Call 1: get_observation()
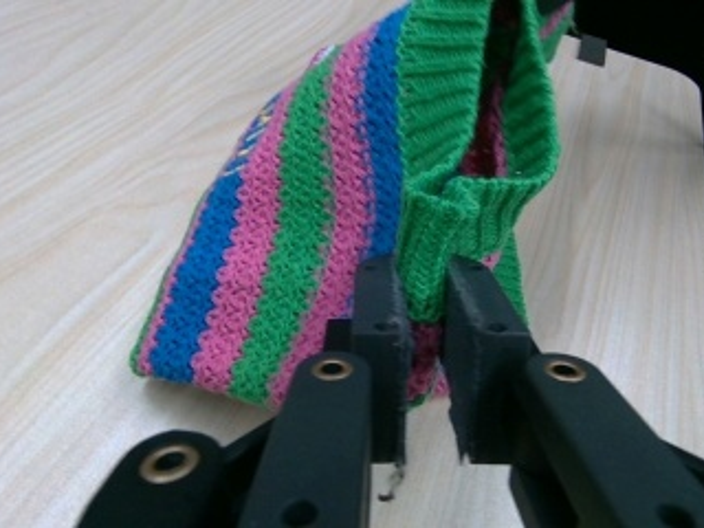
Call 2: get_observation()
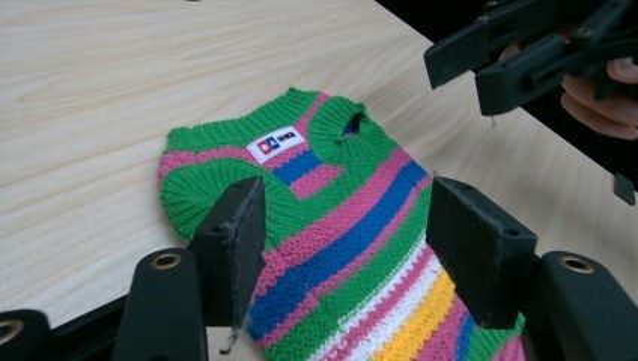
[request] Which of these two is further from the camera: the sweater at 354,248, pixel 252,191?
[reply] sweater at 354,248
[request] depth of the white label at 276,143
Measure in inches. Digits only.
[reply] 7.7
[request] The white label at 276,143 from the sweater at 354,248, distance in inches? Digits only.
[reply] 3.0
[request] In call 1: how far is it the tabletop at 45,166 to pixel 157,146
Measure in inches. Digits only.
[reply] 1.9
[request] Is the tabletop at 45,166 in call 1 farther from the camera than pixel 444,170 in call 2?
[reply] no
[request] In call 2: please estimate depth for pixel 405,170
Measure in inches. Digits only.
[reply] 8.6
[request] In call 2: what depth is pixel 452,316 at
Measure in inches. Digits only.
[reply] 6.6
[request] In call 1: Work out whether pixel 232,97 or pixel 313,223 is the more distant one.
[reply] pixel 232,97
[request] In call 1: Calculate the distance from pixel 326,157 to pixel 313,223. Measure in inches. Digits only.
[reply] 0.6
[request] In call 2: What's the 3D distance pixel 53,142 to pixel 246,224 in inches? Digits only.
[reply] 5.7
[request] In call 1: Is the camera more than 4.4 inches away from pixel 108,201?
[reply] yes
